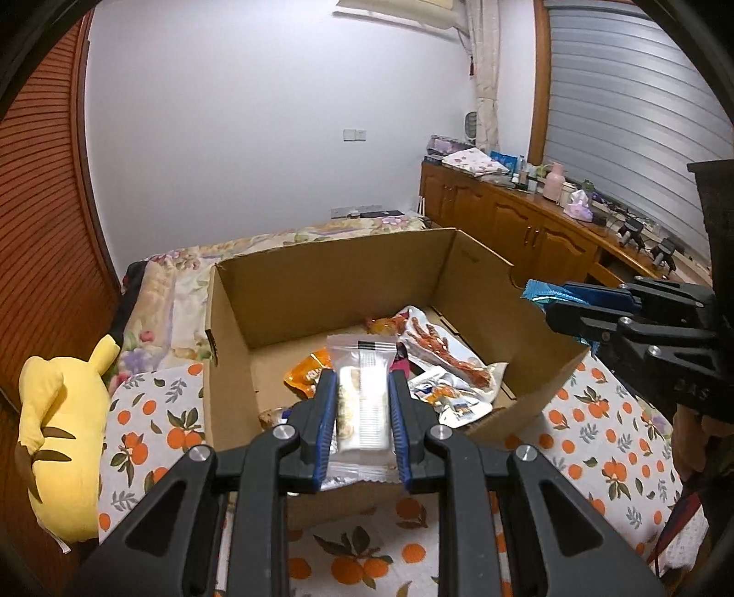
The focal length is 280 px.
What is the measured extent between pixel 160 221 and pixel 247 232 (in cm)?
67.1

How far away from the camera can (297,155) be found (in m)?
1.685

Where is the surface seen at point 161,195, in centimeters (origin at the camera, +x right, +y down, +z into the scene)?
(-136.0, -73.1, 142.1)

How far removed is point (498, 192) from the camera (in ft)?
4.727

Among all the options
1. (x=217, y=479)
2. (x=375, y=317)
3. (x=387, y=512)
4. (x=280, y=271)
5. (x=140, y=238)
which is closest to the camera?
(x=217, y=479)

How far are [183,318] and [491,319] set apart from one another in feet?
2.722

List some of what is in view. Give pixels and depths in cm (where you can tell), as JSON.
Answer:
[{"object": "yellow plush toy", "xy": [60, 413]}, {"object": "cardboard box", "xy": [330, 271], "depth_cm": 31.6}, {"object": "curtain", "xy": [486, 60]}]

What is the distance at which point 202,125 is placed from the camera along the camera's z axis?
1.285 metres

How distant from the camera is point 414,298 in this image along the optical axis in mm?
392

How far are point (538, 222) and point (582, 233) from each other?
0.921ft

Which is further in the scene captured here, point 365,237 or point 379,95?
point 379,95

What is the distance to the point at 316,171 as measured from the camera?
1.812 meters

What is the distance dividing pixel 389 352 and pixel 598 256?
1.369m

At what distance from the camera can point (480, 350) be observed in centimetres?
33.0

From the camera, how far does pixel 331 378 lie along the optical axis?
0.111 meters

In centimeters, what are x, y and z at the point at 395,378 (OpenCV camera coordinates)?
(1.2, 2.9, 11.1)

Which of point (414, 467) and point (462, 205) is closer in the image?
point (414, 467)

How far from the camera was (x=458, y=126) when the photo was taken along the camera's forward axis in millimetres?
1947
